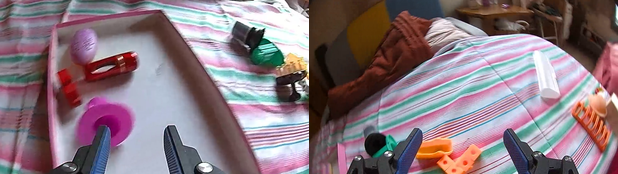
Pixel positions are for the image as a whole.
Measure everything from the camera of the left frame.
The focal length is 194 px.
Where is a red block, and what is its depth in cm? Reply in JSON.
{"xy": [69, 86], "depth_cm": 20.2}
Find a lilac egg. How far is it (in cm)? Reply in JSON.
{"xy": [83, 46], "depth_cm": 24.4}
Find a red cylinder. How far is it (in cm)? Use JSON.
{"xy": [111, 62], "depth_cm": 23.5}
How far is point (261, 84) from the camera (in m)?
0.27
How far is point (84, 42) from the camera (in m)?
0.25
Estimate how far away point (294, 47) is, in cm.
36.0
